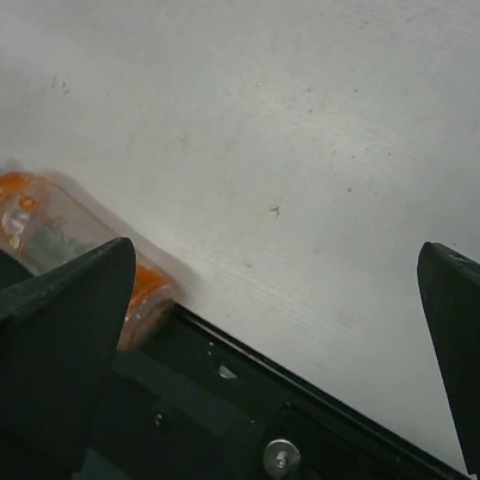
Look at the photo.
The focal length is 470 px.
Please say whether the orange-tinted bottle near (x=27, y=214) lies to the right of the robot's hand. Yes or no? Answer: no
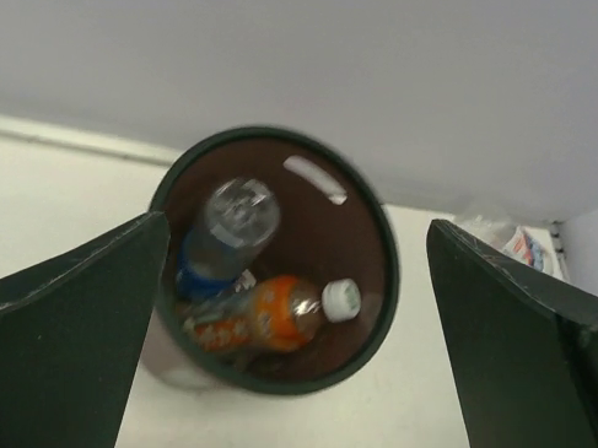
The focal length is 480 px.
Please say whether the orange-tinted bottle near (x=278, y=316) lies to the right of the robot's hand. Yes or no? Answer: no
